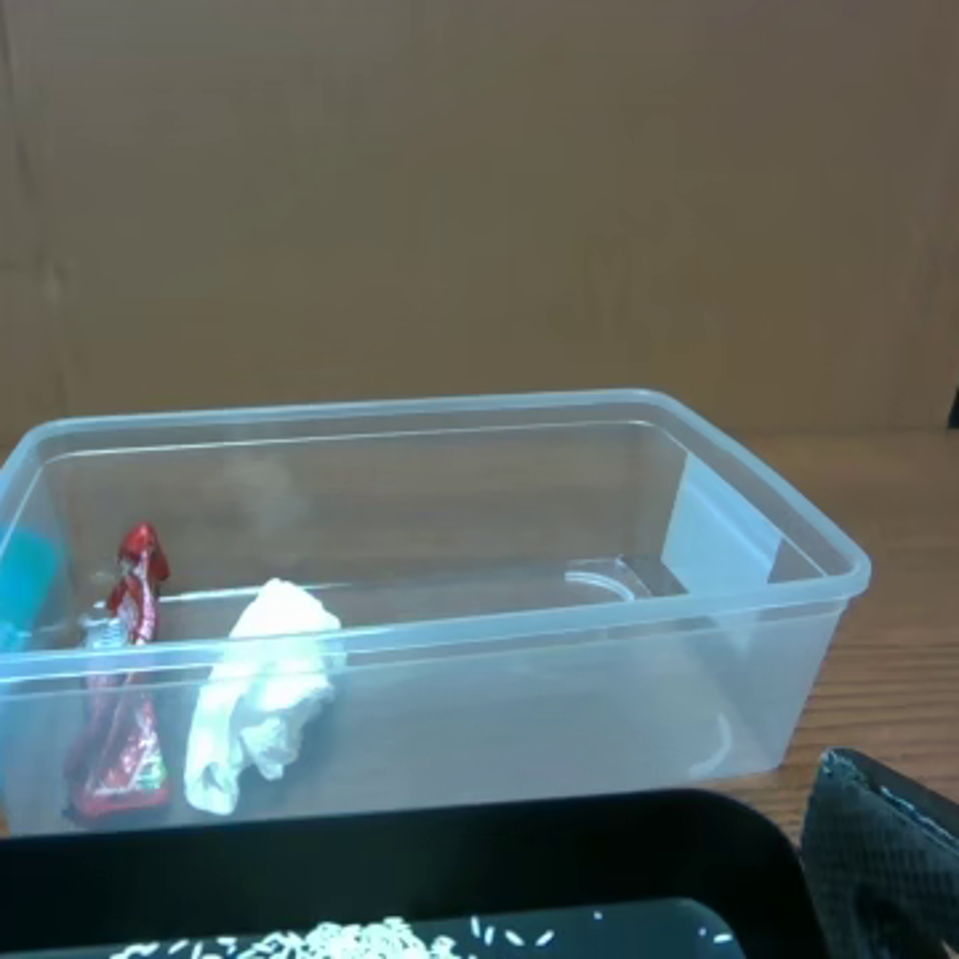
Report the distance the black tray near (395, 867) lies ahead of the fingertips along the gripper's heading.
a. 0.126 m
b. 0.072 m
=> a. 0.126 m
